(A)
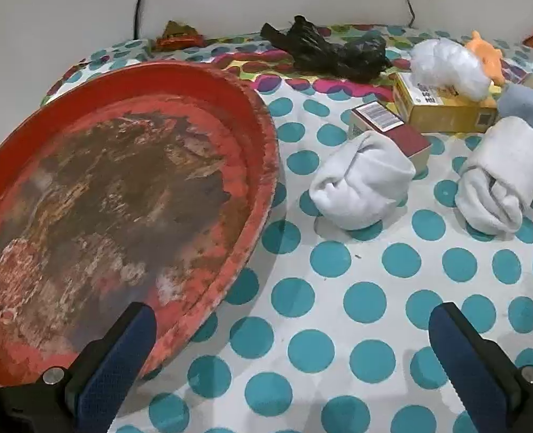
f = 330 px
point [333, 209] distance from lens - 173 mm
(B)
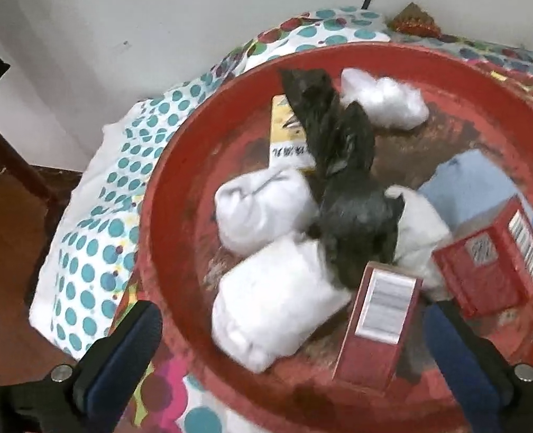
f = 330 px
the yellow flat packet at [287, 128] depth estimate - 234 mm
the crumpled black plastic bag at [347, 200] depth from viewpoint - 148 mm
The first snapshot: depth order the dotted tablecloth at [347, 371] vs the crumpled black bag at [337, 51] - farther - The crumpled black bag
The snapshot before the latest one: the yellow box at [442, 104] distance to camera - 218 mm
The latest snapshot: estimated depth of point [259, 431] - 156 mm
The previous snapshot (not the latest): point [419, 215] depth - 198 mm
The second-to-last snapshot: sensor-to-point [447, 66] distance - 199 mm
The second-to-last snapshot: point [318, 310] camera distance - 173 mm
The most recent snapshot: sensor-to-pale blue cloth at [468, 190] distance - 168 mm
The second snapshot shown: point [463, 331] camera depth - 79 mm
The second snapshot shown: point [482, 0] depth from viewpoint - 266 mm
